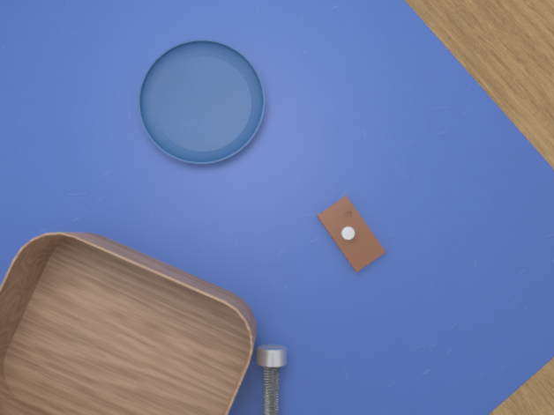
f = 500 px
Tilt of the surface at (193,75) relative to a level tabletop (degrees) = 0
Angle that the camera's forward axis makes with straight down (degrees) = 3
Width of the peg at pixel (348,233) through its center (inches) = 0.7
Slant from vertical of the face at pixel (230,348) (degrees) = 90
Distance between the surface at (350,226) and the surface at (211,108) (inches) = 9.5
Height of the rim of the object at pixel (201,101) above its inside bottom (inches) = 0.5
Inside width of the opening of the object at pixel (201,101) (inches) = 6.3
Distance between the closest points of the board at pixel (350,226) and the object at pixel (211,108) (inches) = 5.1
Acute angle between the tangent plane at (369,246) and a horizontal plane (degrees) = 0
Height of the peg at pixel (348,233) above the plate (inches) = 0.4
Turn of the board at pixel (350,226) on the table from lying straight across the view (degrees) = 55
